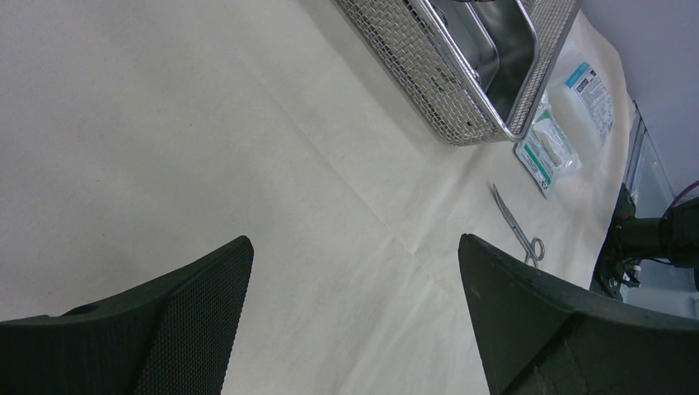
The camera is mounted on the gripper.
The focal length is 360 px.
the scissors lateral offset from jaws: 210 millimeters right
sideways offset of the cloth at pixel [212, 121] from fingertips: 89 millimeters left
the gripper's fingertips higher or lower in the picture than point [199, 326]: higher
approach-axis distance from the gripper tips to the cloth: 95 millimeters
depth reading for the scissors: 425 millimeters
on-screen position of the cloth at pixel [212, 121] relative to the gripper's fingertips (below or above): above
